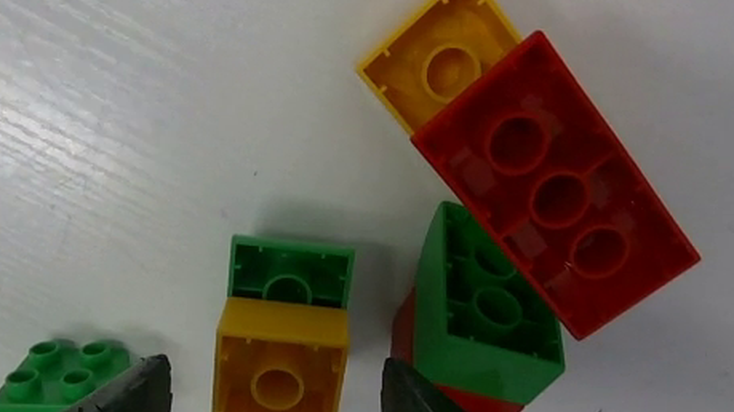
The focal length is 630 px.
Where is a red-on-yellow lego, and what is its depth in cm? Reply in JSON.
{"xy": [459, 34], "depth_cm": 14.0}
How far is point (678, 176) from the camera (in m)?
0.170
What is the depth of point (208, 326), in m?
0.196
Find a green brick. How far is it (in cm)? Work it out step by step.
Position in the image: (486, 332)
Edges: (419, 262), (533, 398)
Size in pixels = √((533 - 419)² + (398 - 262)²) = 177 px
Actual size ≈ 4.6 cm
Distance from the camera = focal length · actual size / size in pixels = 630 · 4.6 / 177 = 16.4 cm
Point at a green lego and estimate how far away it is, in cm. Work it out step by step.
Position in the image: (277, 272)
Edges: (231, 265), (350, 278)
Size in pixels = √((350 - 231)² + (278 - 265)²) = 120 px
Actual size ≈ 3.1 cm
Distance from the camera = focal length · actual size / size in pixels = 630 · 3.1 / 120 = 16.3 cm
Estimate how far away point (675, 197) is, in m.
0.173
